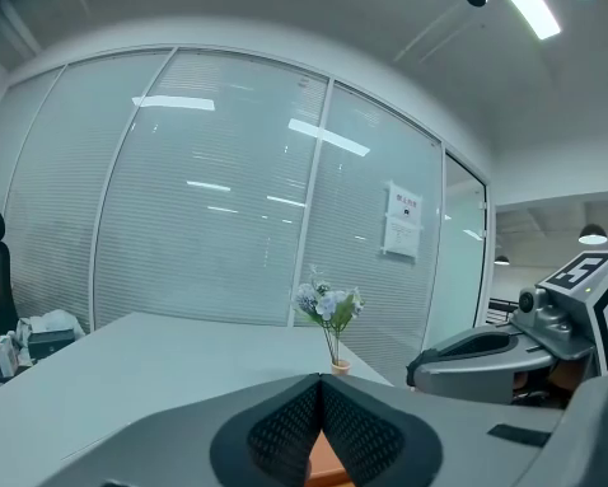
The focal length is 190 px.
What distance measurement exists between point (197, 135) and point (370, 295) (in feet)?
4.49

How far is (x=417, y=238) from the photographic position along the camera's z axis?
1270mm

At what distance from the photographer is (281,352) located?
64.1 cm

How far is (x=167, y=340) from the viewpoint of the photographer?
1.876 ft

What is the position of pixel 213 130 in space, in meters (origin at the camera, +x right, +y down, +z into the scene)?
(-0.499, -0.627, 0.965)

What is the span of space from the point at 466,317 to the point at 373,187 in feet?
5.47

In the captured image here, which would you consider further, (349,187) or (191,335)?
(349,187)

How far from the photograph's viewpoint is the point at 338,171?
113.9 centimetres

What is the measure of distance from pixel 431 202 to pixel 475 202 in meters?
0.89

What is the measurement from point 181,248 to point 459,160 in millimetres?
2418

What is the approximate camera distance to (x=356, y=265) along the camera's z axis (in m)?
1.12

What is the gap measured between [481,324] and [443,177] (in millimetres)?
1650

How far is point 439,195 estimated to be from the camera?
1384 mm

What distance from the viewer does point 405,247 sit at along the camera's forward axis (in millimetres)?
1230

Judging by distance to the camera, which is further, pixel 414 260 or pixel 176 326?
pixel 414 260

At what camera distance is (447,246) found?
141.1 cm

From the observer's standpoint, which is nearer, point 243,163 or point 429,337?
point 243,163

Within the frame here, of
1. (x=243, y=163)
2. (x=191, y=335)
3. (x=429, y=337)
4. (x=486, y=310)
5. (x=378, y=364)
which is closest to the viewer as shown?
(x=191, y=335)

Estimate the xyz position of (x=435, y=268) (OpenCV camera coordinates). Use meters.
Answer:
(1.037, 0.175, 1.304)

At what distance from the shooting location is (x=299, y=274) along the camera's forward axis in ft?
3.32

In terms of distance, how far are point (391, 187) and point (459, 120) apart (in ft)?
5.18

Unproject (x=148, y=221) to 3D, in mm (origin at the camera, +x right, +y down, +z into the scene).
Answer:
(-779, -131, 847)

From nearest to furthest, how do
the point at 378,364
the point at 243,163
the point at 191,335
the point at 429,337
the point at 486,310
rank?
1. the point at 191,335
2. the point at 243,163
3. the point at 378,364
4. the point at 429,337
5. the point at 486,310
